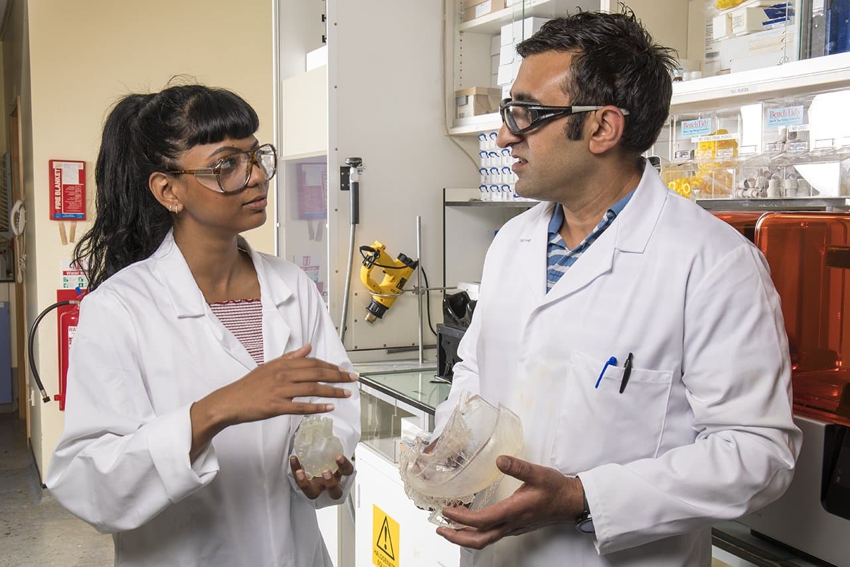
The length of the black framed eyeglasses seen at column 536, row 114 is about 0.2 metres.
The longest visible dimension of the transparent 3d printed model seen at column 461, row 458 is 0.2 metres.
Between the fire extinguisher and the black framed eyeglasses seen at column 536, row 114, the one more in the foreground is the black framed eyeglasses.
